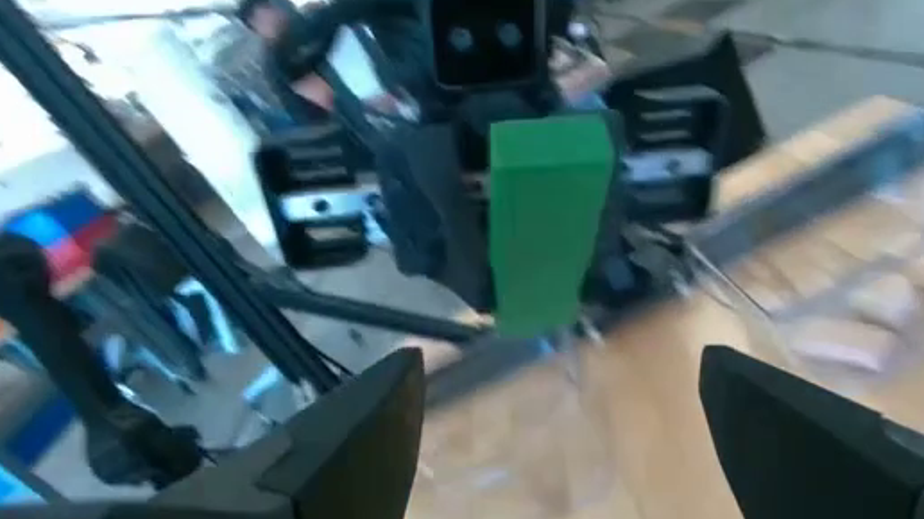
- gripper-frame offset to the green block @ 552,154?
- left 0.1 centimetres, up 3.0 centimetres, forward 5.9 centimetres
